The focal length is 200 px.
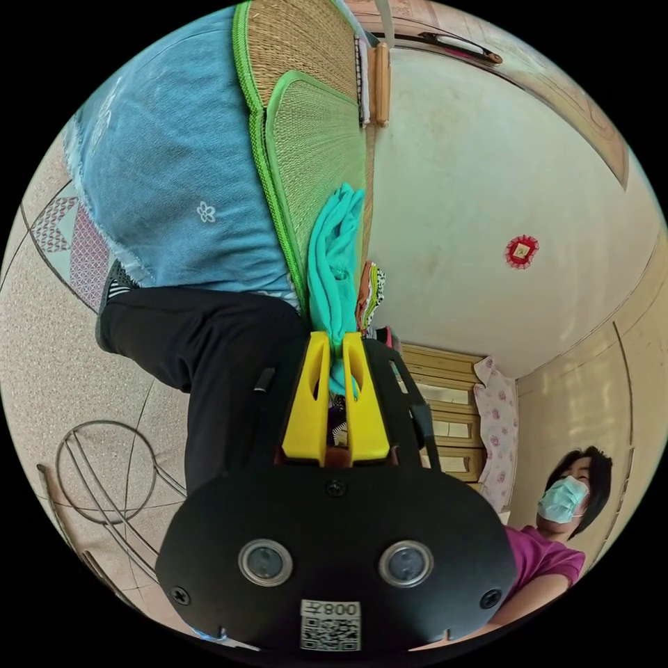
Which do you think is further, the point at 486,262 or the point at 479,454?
the point at 479,454

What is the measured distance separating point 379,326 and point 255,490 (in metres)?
2.287

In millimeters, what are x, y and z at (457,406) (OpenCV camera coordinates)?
(1452, 808, 1978)

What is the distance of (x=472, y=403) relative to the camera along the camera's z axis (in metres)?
1.955

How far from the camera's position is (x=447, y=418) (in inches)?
75.95

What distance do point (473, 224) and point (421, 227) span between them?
37.2 centimetres

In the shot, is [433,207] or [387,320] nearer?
[433,207]

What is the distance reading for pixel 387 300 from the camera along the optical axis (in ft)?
6.108

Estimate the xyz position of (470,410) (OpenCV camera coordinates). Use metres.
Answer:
(1.616, 0.857, 1.926)

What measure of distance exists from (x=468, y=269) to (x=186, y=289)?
5.655 ft

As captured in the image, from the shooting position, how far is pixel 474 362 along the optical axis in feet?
7.149

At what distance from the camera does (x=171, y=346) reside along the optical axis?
0.645 ft

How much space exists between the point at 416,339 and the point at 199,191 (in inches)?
97.46

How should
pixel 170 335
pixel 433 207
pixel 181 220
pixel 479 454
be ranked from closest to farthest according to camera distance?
1. pixel 181 220
2. pixel 170 335
3. pixel 433 207
4. pixel 479 454

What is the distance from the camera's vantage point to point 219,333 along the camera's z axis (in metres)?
0.204

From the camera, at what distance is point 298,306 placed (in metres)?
0.306

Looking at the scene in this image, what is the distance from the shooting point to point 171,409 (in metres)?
0.608

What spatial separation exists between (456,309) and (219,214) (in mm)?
2027

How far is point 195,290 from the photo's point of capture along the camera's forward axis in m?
0.259

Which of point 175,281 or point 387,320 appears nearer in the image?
point 175,281

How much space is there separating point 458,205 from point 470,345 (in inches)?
70.43

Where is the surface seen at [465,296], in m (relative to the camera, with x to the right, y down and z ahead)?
(1.184, -0.388, 1.520)

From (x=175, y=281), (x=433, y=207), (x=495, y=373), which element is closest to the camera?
(x=175, y=281)
